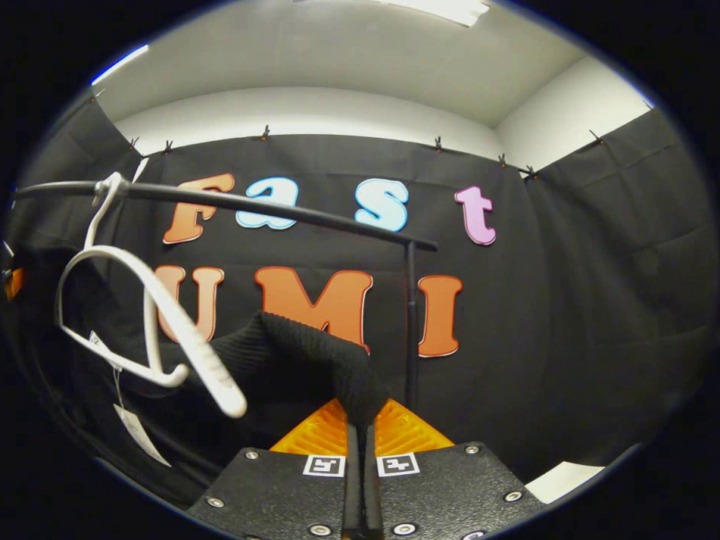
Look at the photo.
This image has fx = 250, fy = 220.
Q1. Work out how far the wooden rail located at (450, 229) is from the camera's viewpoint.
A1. This image doesn't seem to have a wooden rail in it.

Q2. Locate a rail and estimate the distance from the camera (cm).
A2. (264, 205), 24.1 cm

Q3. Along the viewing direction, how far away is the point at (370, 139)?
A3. It's about 96.4 cm away.

